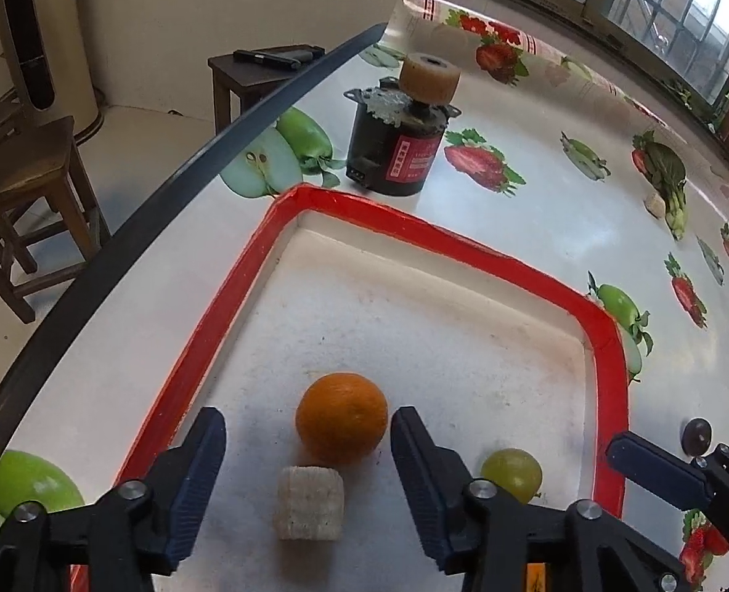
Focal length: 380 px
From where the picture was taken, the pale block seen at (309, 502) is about 4 inches away.
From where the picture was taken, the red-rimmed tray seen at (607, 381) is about 7 inches away.
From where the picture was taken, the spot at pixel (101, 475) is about 4 inches away.
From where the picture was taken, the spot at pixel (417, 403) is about 7 inches away.
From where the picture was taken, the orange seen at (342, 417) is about 5 inches away.
